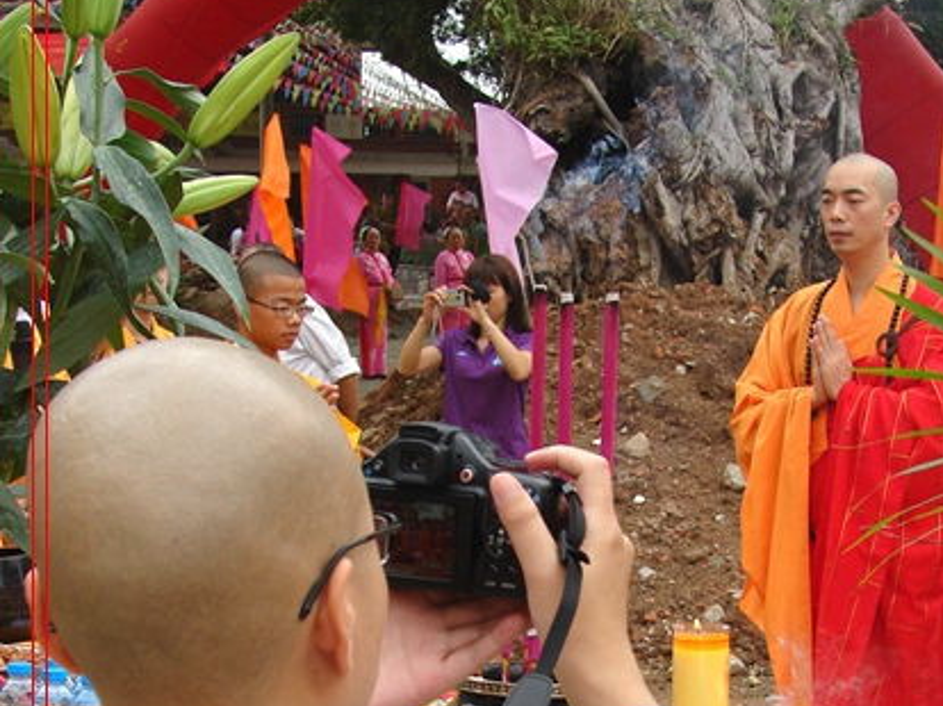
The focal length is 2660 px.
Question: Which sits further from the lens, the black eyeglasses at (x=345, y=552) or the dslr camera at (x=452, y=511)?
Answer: dslr camera

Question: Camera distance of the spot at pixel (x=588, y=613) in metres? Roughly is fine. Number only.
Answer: 1.7

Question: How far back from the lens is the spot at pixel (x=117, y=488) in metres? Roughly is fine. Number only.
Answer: 1.6

